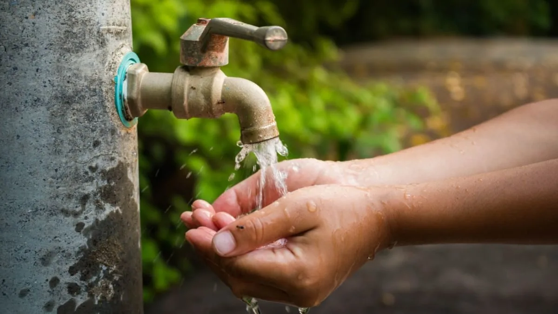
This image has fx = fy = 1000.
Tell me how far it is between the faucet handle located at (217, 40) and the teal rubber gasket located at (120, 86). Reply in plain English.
The distance from the faucet handle located at (217, 40) to the teal rubber gasket located at (120, 86) is 6.9 centimeters.
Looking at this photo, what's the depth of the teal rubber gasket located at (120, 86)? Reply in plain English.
Relative to the camera, the teal rubber gasket located at (120, 86) sits at a depth of 63.4 centimeters.
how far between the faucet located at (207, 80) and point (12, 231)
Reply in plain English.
The distance from the faucet located at (207, 80) to point (12, 231) is 15.5 centimeters.
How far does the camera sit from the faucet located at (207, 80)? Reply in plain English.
The estimated depth of the faucet located at (207, 80) from the camera is 64.7 centimeters.
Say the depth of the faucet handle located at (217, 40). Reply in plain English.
Measured from the camera, the faucet handle located at (217, 40) is 64.3 centimeters away.
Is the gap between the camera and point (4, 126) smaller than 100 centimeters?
Yes.
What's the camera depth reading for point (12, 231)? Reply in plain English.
The scene depth at point (12, 231) is 61.4 centimeters.
